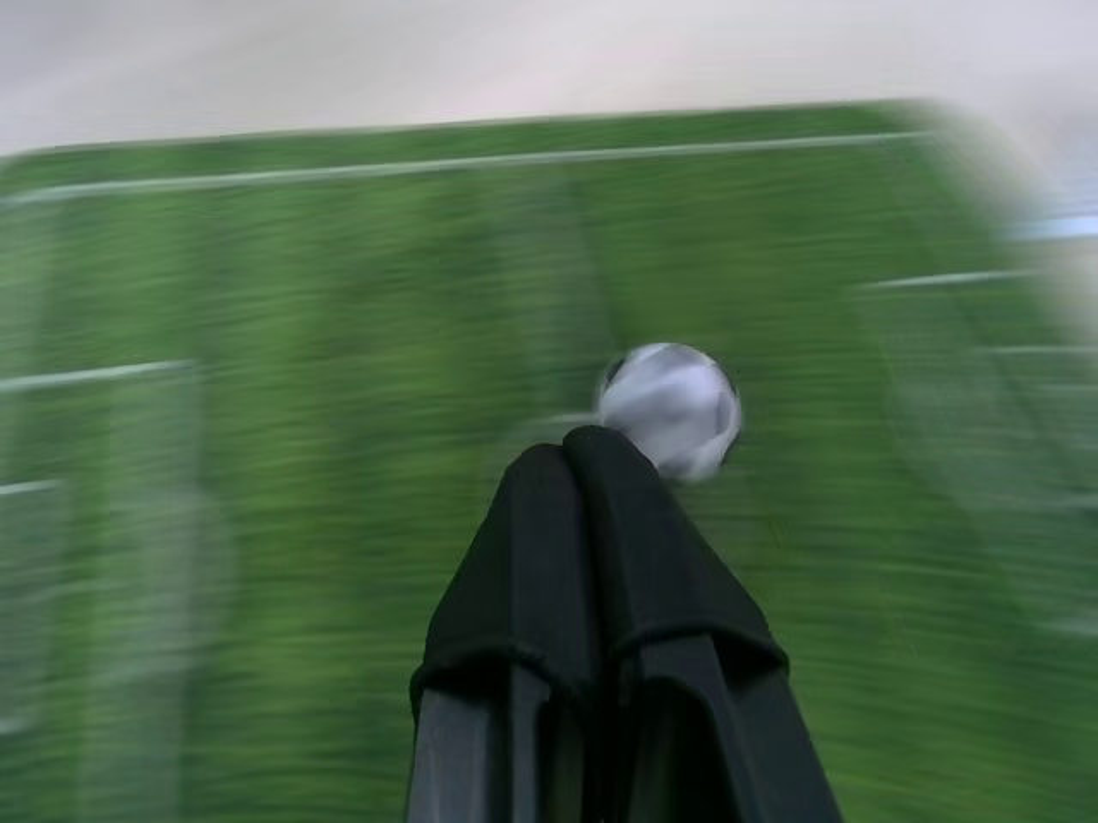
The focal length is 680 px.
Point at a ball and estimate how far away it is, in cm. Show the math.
Location: (673, 408)
Edge pixels: (619, 363), (728, 450)
Size in the image = sqrt((728 - 619)**2 + (450 - 363)**2) = 139 px
Real size ~ 2.5 cm
Depth = focal length * real size / size in the image = 680 * 2.5 / 139 = 12.2 cm
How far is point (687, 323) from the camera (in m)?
0.135
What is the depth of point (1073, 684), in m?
0.105
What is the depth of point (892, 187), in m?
0.163
